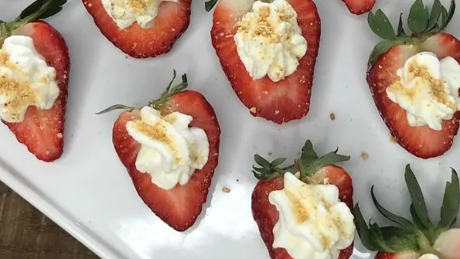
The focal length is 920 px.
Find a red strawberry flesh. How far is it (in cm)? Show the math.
Pixel: (37, 119)
Opposite edges: (26, 25), (48, 160)
Apparent size = sqrt((48 - 26)^2 + (160 - 25)^2) = 137 px
True size ≈ 4.7 cm
Distance from the camera = focal length * true size / apparent size = 920 * 4.7 / 137 = 31.6 cm
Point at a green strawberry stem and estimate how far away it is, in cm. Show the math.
Pixel: (413, 226)
Opposite edges: (361, 240), (459, 198)
Apparent size = sqrt((459 - 361)^2 + (240 - 198)^2) = 107 px
True size ≈ 3.6 cm
Distance from the camera = focal length * true size / apparent size = 920 * 3.6 / 107 = 31.0 cm
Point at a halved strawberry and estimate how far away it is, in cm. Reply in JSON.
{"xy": [229, 21], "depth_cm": 32.1}
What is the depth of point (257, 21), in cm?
31.2
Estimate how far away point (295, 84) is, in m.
0.319
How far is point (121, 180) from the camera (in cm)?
32.1
